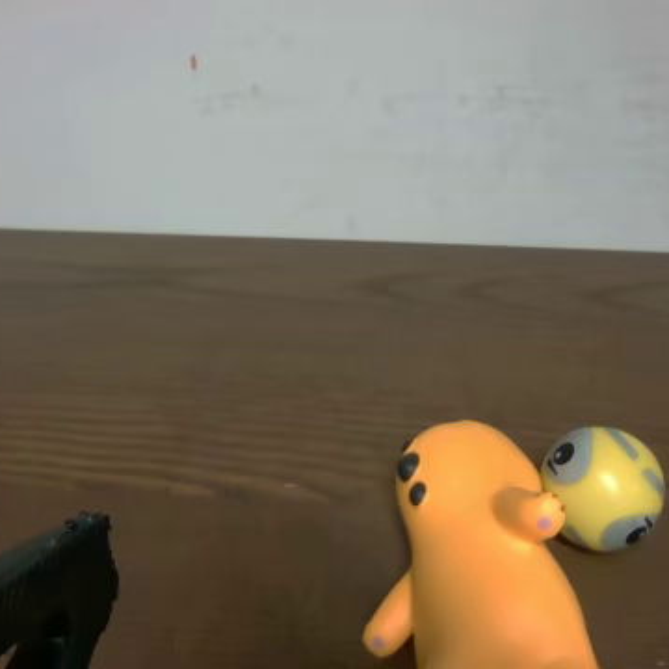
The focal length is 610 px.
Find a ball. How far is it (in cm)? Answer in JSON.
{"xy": [604, 487], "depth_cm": 26.9}
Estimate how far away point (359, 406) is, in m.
0.391
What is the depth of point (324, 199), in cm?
60.0
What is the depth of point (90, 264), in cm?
55.5
